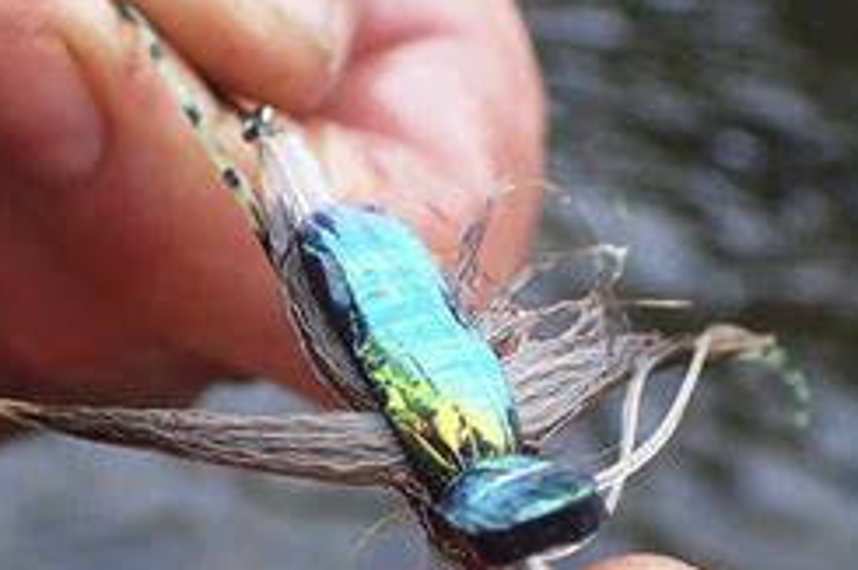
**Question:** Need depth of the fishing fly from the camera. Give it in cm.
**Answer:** about 20 cm

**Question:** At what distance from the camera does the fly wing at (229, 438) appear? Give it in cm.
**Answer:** about 19 cm

